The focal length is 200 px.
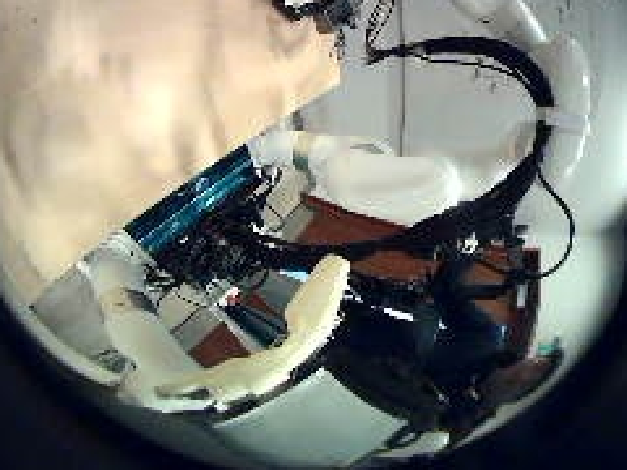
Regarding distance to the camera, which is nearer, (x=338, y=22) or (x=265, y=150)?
(x=338, y=22)

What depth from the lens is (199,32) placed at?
0.17 m

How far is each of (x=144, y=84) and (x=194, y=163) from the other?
0.15m

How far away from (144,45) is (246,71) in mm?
201

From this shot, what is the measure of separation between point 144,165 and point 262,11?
0.38 metres

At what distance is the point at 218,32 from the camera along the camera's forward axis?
0.610ft

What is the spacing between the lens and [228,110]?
0.30 m

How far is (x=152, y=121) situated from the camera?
0.21m

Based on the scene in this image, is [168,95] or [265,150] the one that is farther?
[265,150]

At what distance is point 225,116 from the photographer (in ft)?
0.98

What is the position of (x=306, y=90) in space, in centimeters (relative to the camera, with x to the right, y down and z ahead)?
(-1.8, -38.0, 43.7)

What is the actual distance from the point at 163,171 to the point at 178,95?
125 mm

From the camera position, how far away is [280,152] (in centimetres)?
39.0

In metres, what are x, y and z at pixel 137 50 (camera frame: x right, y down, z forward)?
(-0.253, -0.198, 0.127)

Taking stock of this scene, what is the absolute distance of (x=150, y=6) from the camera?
0.292ft

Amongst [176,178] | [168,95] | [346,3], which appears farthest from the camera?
[176,178]

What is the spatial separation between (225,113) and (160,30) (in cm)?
18.7

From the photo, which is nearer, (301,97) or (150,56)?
(150,56)

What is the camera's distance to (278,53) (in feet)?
0.99

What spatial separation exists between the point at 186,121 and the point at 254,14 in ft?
0.85

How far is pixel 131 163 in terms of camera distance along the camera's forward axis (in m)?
0.22

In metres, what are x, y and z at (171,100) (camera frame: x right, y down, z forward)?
(-0.224, -0.170, 0.211)

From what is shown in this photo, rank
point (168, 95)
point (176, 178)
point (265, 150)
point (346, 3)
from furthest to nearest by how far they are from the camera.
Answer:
point (265, 150), point (176, 178), point (168, 95), point (346, 3)
